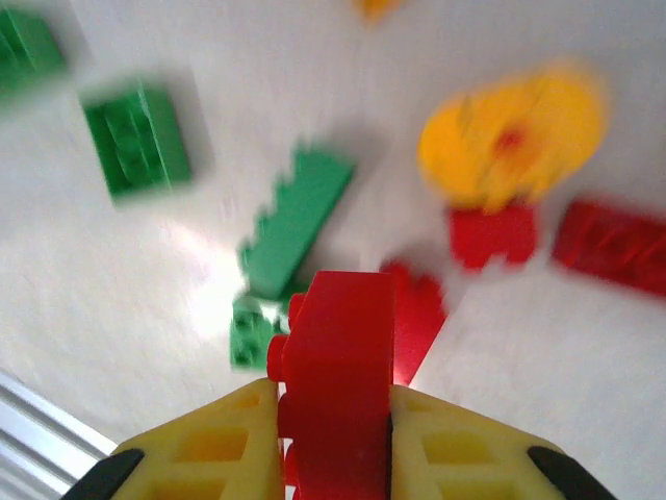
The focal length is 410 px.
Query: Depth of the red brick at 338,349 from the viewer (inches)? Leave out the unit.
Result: 2.8
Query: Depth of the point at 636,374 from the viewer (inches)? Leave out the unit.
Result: 7.3
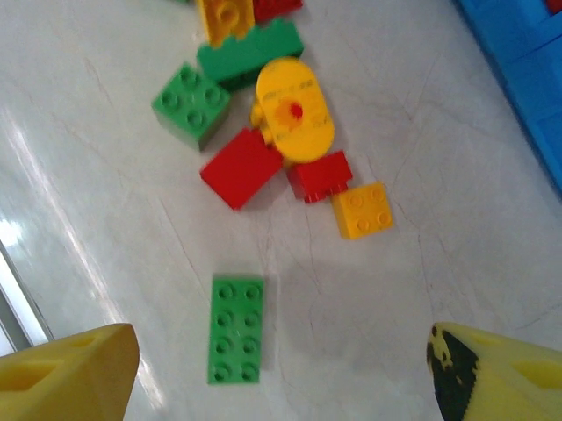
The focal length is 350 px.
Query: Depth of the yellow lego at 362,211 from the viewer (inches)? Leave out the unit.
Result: 8.8
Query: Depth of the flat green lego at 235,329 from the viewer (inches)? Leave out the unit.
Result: 8.1
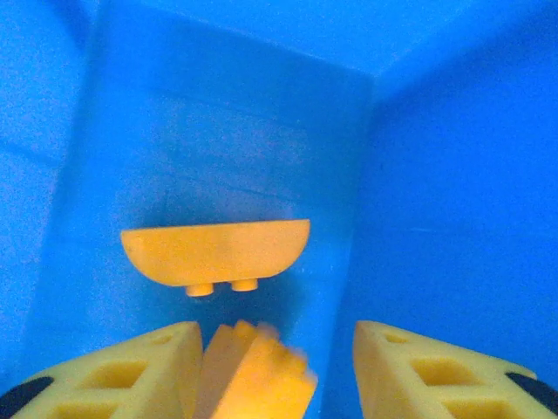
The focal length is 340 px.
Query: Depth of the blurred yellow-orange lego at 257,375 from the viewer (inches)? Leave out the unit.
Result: 4.3
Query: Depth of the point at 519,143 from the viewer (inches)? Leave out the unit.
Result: 3.4
